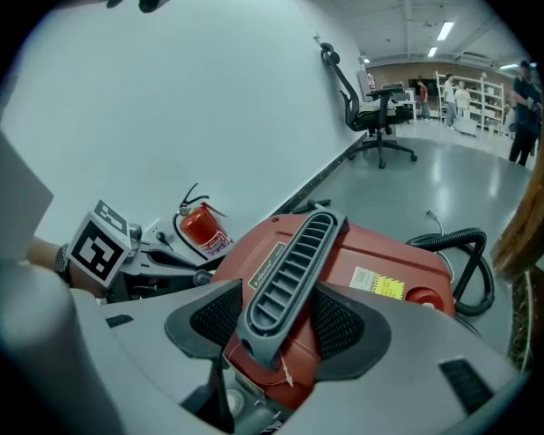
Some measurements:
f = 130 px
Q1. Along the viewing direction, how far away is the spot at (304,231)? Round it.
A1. That's 11 centimeters.

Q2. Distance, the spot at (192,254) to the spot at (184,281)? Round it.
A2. 46 centimeters or so.

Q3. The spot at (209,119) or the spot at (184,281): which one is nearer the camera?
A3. The spot at (184,281), I think.

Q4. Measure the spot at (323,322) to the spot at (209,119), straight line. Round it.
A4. It comes to 70 centimeters.

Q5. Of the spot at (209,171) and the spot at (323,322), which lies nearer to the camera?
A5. The spot at (323,322), by the look of it.

